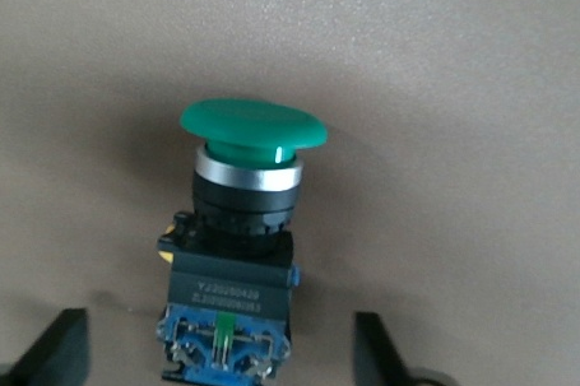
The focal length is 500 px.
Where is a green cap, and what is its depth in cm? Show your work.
Position in the image: (247, 133)
Opposite edges: (183, 126), (324, 142)
Size in pixels = sqrt((324 - 183)^2 + (142 - 126)^2) = 142 px
Real size ≈ 3.7 cm
Depth = focal length * real size / size in pixels = 500 * 3.7 / 142 = 13.0 cm
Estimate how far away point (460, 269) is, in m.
0.155
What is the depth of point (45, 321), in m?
0.164
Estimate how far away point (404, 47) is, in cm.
14.4
